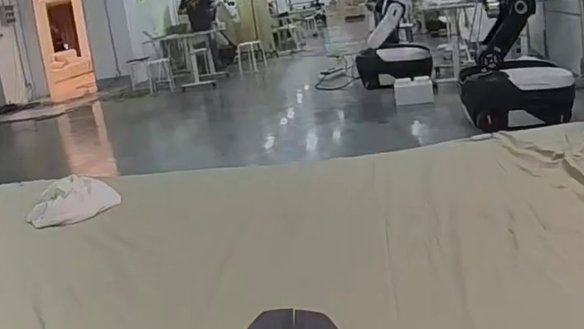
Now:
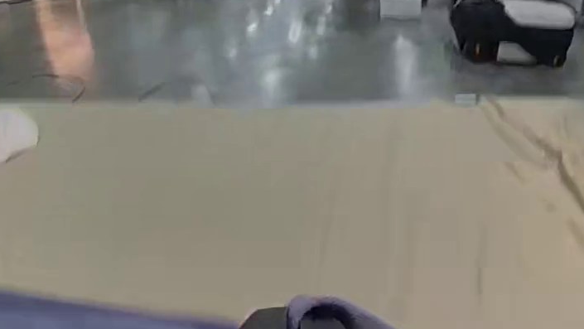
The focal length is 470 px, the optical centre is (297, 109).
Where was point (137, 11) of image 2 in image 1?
[159, 125]
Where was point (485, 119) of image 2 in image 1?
[499, 145]
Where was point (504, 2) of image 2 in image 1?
[508, 73]
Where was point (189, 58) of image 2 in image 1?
[217, 160]
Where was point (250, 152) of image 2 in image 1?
[313, 190]
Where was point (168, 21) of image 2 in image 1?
[191, 133]
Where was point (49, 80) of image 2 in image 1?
hidden
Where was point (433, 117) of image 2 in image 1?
[456, 150]
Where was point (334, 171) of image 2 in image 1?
[384, 192]
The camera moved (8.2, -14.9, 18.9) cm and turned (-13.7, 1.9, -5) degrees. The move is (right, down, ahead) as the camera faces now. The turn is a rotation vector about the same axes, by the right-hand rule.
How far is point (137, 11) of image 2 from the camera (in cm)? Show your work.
Same point in image 1: (159, 125)
Lens distortion: too large to triangulate
Depth by eye ≈ 413.9 cm
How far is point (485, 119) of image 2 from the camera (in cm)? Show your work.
Same point in image 1: (499, 145)
Lens distortion: too large to triangulate
Depth by eye ≈ 90.0 cm
